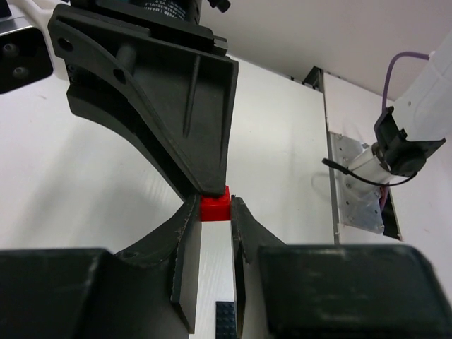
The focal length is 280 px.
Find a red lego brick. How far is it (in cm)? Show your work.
Pixel: (215, 208)
Endpoints: (200, 204), (230, 204)
Size in the image = 230 − 200 = 30 px
Real size ≈ 1.4 cm
Depth = focal length × real size / size in the image = 280 × 1.4 / 30 = 13.1 cm
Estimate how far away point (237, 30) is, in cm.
62.6
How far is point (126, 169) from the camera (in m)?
0.379
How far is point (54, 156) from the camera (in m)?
0.355
